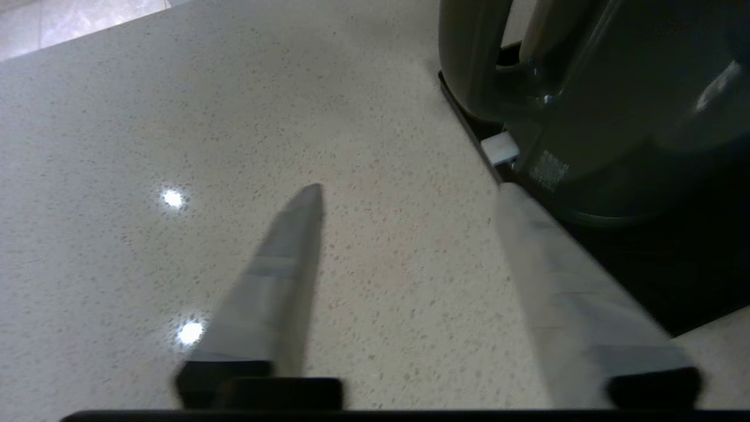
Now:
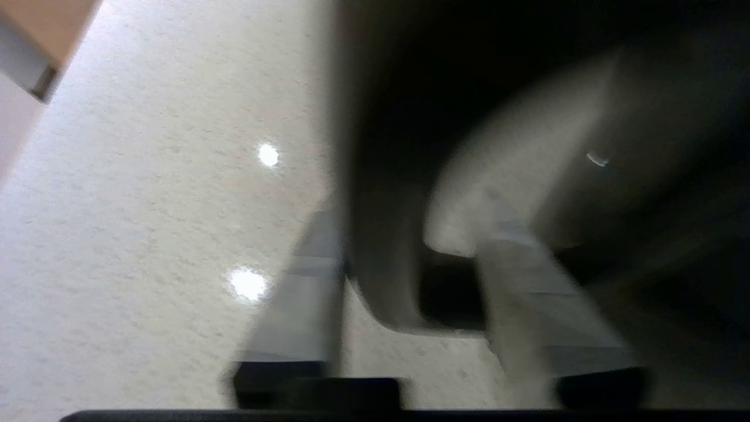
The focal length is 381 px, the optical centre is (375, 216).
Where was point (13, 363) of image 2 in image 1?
out of view
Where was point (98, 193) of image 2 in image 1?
out of view
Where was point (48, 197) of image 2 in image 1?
out of view
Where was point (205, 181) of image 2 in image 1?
[5, 281]
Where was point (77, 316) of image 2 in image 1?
out of view
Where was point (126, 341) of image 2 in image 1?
out of view
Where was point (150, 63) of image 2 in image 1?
out of view
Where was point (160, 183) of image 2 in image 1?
out of view
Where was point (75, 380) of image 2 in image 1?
out of view
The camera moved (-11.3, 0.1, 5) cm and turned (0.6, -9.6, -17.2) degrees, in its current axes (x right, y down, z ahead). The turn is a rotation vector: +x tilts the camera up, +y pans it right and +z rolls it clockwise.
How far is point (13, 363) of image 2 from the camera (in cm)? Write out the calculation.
In image 1: out of view, so can't triangulate
Estimated depth ≈ 24.9 cm
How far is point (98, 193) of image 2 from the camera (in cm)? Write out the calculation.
In image 1: out of view, so can't triangulate
Estimated depth ≈ 30.9 cm
